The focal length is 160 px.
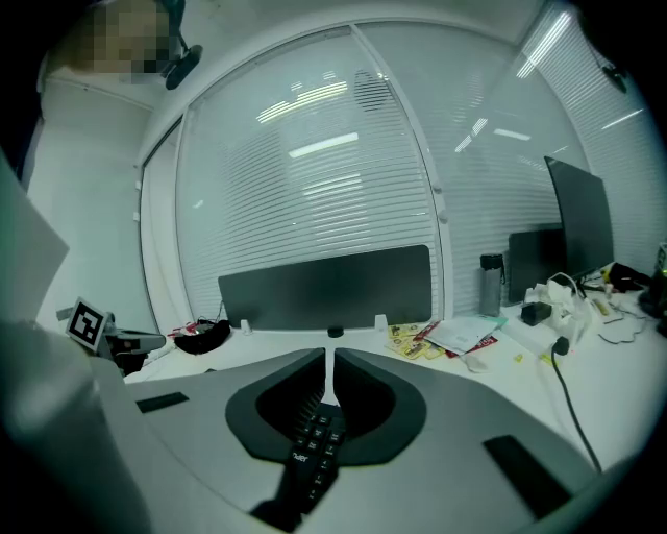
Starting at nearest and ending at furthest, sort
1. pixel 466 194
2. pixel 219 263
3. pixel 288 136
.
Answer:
1. pixel 466 194
2. pixel 288 136
3. pixel 219 263

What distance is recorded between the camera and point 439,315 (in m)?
0.43

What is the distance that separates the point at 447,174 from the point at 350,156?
31.5 cm

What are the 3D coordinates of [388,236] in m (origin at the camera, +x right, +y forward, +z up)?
(0.172, 0.453, 0.106)

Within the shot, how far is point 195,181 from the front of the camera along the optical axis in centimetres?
63.0

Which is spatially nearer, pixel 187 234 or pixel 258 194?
pixel 258 194

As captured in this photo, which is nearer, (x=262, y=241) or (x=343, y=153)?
(x=343, y=153)

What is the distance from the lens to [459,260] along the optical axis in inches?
15.92

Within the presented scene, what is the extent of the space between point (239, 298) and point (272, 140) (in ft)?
2.17

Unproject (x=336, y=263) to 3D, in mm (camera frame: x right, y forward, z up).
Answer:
(15, 467, 24)

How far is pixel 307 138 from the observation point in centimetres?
47.6

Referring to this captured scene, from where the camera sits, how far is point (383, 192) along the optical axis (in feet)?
1.45

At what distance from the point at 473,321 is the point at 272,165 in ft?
2.78

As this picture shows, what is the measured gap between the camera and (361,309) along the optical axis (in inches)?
18.56

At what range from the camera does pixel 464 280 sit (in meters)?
0.41

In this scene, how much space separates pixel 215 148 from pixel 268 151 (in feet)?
1.27

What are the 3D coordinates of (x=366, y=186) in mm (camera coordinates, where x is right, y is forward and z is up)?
(110, 451, 266)

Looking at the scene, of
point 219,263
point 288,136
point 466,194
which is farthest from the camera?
point 219,263

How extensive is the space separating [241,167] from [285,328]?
69.0cm

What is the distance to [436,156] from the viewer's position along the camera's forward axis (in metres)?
0.38

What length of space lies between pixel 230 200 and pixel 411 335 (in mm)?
830

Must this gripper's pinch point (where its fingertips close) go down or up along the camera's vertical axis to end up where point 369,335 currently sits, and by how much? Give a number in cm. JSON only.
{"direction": "down", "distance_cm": 14.1}

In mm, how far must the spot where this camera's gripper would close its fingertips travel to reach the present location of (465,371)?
325

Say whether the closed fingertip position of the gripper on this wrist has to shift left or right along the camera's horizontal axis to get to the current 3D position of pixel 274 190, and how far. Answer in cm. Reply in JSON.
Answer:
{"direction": "left", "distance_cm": 20.0}

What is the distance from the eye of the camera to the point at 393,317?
45.2 centimetres

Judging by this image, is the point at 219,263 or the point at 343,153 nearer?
the point at 343,153

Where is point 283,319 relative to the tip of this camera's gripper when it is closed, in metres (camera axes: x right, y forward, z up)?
(-0.163, 0.440, -0.122)
